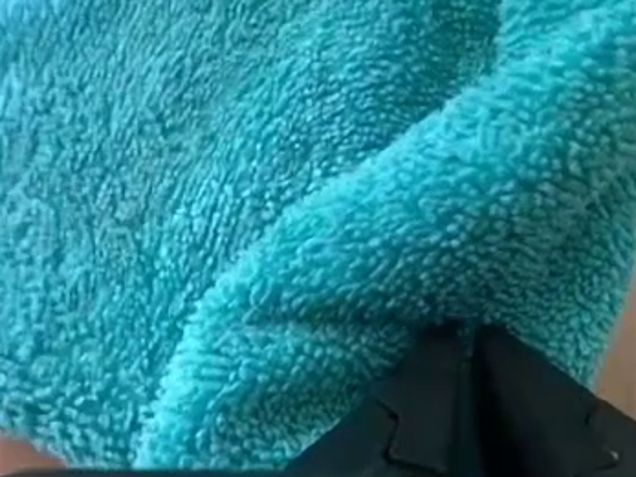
The teal towel at column 446, row 303 or point column 109, row 178, which one's closer?
=> The teal towel at column 446, row 303.
In this image, which is closer: point column 372, row 448 or point column 2, row 375?
=> Point column 372, row 448.
Is the camera more than 6 cm away from point column 255, row 338?
=> Yep.
What's the straight distance from the teal towel at column 446, row 303 over to point column 83, row 233?
=> 7.0 cm.
Can you tell if point column 387, row 230 is more than 5.8 cm away from the camera?
=> Yep.
Estimate the camera's range to point column 83, row 233.
=> 12.1 cm.
Is point column 283, row 96 more than 20 cm from where the picture was taken?
=> Nope.
